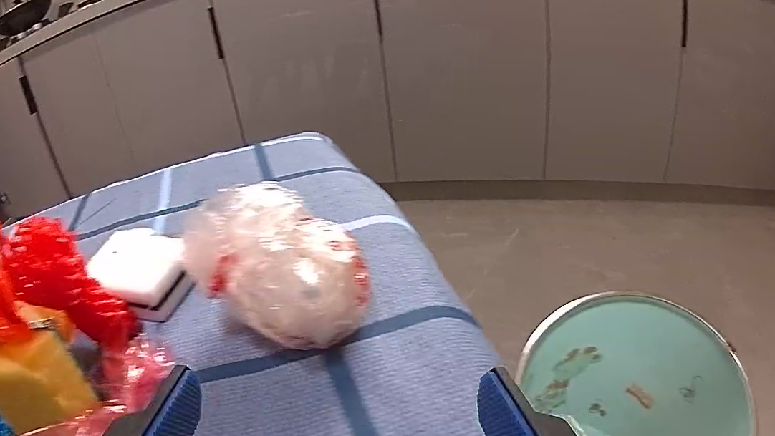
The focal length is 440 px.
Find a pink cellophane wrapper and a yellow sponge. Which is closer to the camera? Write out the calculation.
Pink cellophane wrapper: at (290, 271), depth: about 19.3 cm
Yellow sponge: at (35, 384), depth: about 15.7 cm
Depths: 15.7 < 19.3
Answer: yellow sponge
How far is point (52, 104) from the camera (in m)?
1.26
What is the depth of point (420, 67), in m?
1.03
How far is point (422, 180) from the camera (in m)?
1.23
